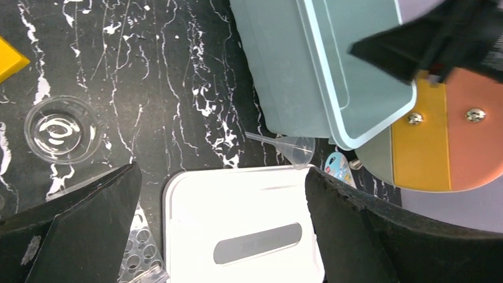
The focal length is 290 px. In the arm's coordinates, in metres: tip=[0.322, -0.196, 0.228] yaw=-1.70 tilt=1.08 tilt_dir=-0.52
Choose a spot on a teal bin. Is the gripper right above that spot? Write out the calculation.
Teal bin: at (304, 13)
Spot straight below the gripper: (114, 164)
Offset right in the image ≈ 0.151 m
Offset up in the image ≈ 0.159 m
Image right, in the arm's axes = (cos(yaw), sin(yaw)) = (cos(-1.70), sin(-1.70)) = (-0.129, -0.992)
Image up, in the arm's axes = (-sin(yaw), cos(yaw)) = (0.992, -0.129)
Move = offset right × image right + offset up × image up = 0.151 × (-0.129, -0.992) + 0.159 × (0.992, -0.129) = (0.138, -0.170) m
Target = tip + move = (0.322, -0.196) + (0.138, -0.170) = (0.460, -0.366) m
Length of the move = √(0.138² + (-0.170)²) = 0.219 m
Lined up (within 0.02 m)? 0.219 ≥ 0.02, so no
